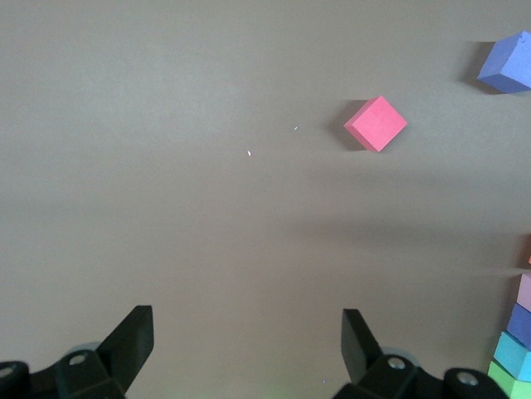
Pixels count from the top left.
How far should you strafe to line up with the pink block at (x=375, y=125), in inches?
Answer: I'd say 6.8 inches right.
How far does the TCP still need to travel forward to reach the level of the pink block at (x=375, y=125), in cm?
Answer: 33.8 centimetres from the fingertips.
